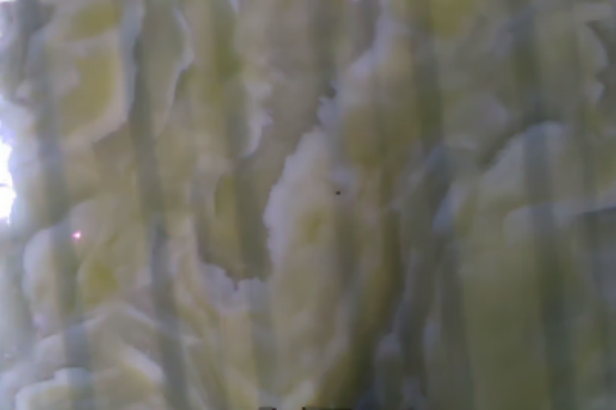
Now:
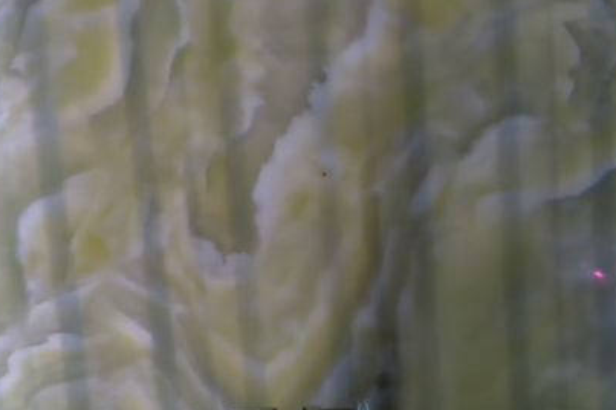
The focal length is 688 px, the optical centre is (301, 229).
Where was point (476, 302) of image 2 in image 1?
[508, 326]
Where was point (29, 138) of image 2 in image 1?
[35, 167]
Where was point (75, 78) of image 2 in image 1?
[80, 104]
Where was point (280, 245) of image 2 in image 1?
[294, 270]
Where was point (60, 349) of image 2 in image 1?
[68, 385]
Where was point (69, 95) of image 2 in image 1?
[74, 122]
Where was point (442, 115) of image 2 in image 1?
[461, 126]
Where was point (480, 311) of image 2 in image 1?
[514, 336]
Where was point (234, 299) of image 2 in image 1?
[247, 328]
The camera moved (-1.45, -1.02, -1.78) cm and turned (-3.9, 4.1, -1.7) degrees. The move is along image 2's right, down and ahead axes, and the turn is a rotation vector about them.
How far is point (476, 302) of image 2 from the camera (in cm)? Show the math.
Same point in image 1: (508, 326)
Lens distortion: small
Corrected for the turn = (508, 326) rotated by (3.9, -4.1, 1.7) degrees = (452, 282)
Shift in x = 452 - 476 = -24 px
Pixels from centre = 452 - 301 = 151 px
Depth = (focal length * move right - pixels from centre * move ahead) / shift = (688 * (-1.45) - 151 * (-1.78)) / (-24) = (-997.6 - (-268.78)) / (-24) = -728.82 / (-24) = 30.4 cm
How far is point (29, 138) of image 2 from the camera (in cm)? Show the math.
Same point in image 1: (35, 167)
Lens distortion: small
Corrected for the turn = (35, 167) rotated by (3.9, -4.1, 1.7) degrees = (-23, 108)
Shift in x = -23 - 29 = -52 px
Pixels from centre = -23 - 301 = -324 px
Depth = (focal length * move right - pixels from centre * move ahead) / shift = (688 * (-1.45) - (-324) * (-1.78)) / (-52) = (-997.6 - 576.72) / (-52) = -1574.32 / (-52) = 30.3 cm
